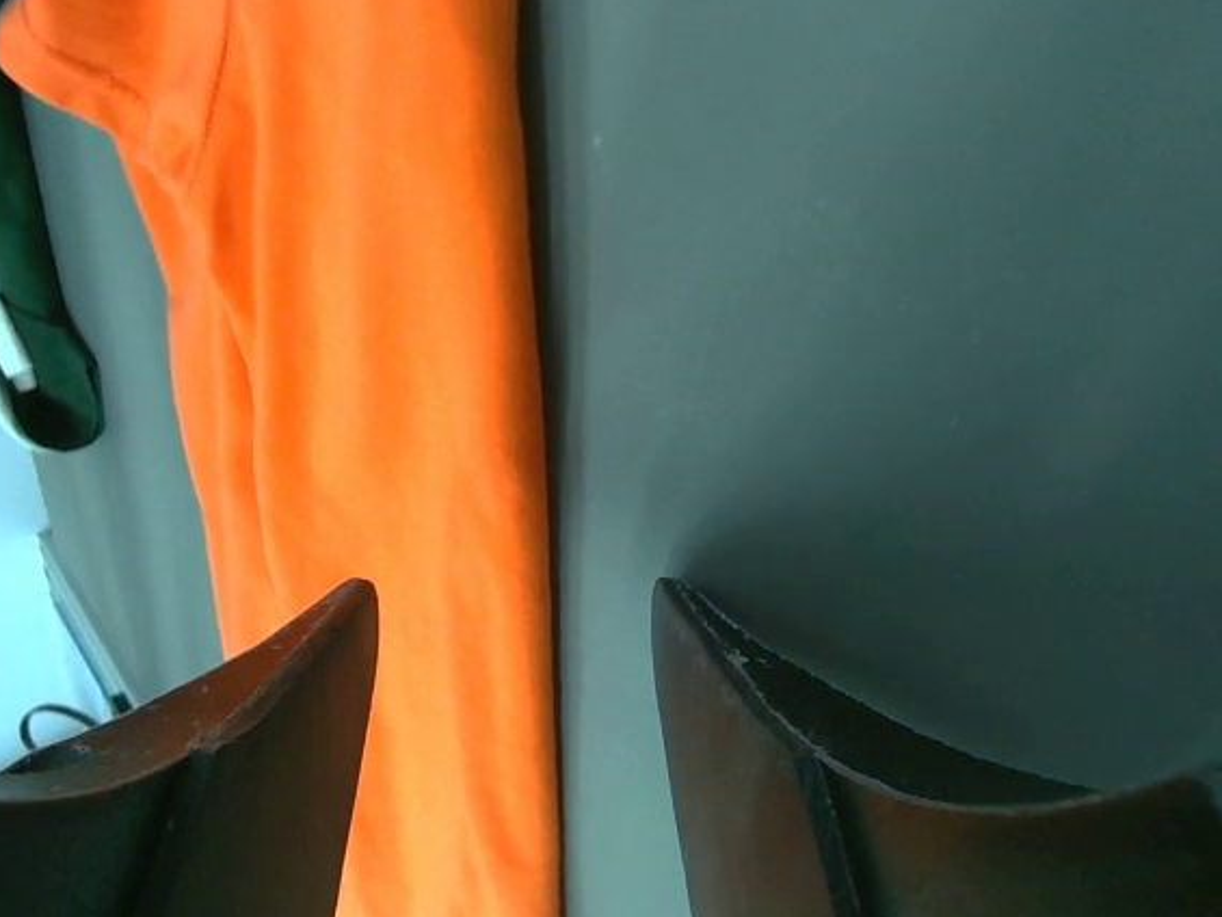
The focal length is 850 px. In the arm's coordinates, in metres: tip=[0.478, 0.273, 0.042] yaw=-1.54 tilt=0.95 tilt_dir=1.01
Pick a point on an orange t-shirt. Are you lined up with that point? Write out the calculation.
Orange t-shirt: pixel (310, 115)
Spot straight below the gripper: (597, 559)
Offset right in the picture ≈ -0.072 m
Offset up in the picture ≈ 0.077 m
Picture right, in the arm's axes = (cos(yaw), sin(yaw)) = (cos(-1.54), sin(-1.54)) = (0.031, -1.000)
Picture up, in the arm's axes = (-sin(yaw), cos(yaw)) = (1.000, 0.031)
Move = offset right × picture right + offset up × picture up = -0.072 × (0.031, -1.000) + 0.077 × (1.000, 0.031) = (0.075, 0.074) m
New position = tip + move = (0.478, 0.273) + (0.075, 0.074) = (0.553, 0.347) m
Distance to move = √(0.075² + 0.074²) = 0.105 m
Lined up (within 0.02 m)? 0.105 ≥ 0.02, so no
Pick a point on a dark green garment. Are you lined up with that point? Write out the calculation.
Dark green garment: pixel (61, 418)
Spot straight below the gripper: (597, 559)
Offset right in the picture ≈ -0.384 m
Offset up in the picture ≈ -0.071 m (measured in the arm's xy plane; from this camera angle, the point appears above the landing spot)
Picture right, in the arm's axes = (cos(yaw), sin(yaw)) = (cos(-1.54), sin(-1.54)) = (0.031, -1.000)
Picture up, in the arm's axes = (-sin(yaw), cos(yaw)) = (1.000, 0.031)
Move = offset right × picture right + offset up × picture up = -0.384 × (0.031, -1.000) + (-0.071) × (1.000, 0.031) = (-0.083, 0.382) m
New position = tip + move = (0.478, 0.273) + (-0.083, 0.382) = (0.395, 0.655) m
Distance to move = √((-0.083)² + 0.382²) = 0.391 m
Lined up (within 0.02 m)? 0.391 ≥ 0.02, so no
